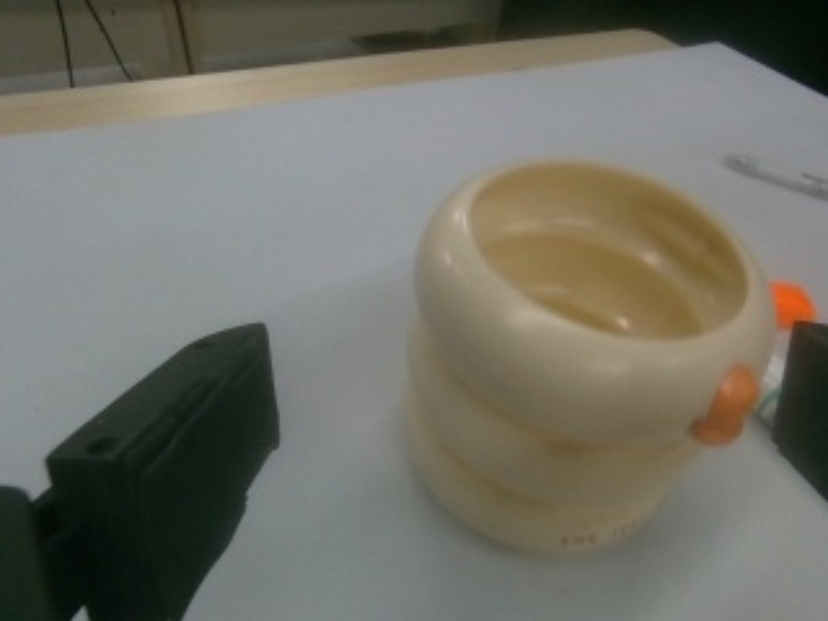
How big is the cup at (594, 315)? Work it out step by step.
Physical size ≈ 12.2 cm
Endpoints: (584, 547), (601, 164)
Size in pixels = √((601 - 584)² + (547 - 164)²) = 383 px
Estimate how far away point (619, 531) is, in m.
0.18
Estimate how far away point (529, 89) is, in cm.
45.1
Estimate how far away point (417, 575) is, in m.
0.18
